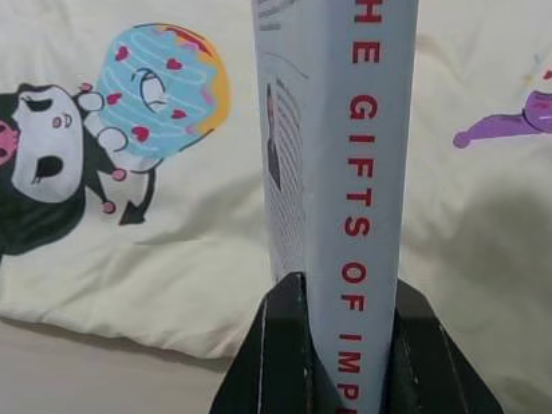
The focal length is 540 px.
(1) Which is nearer in depth, the grey book @ (340,103) or the point at (426,60)?
Solution: the grey book @ (340,103)
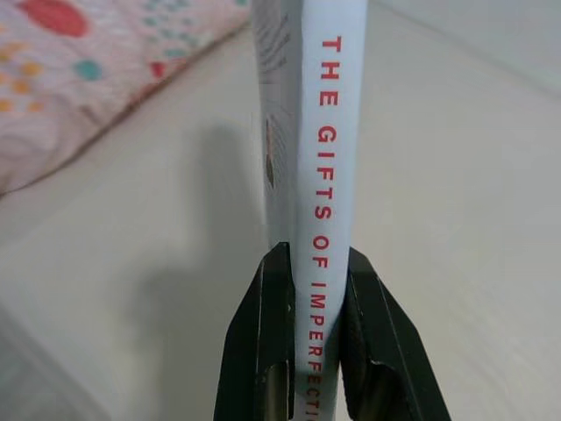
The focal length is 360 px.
(2) Which is nearer in depth, the thin book @ (316,132) or the point at (205,210)?
Solution: the thin book @ (316,132)
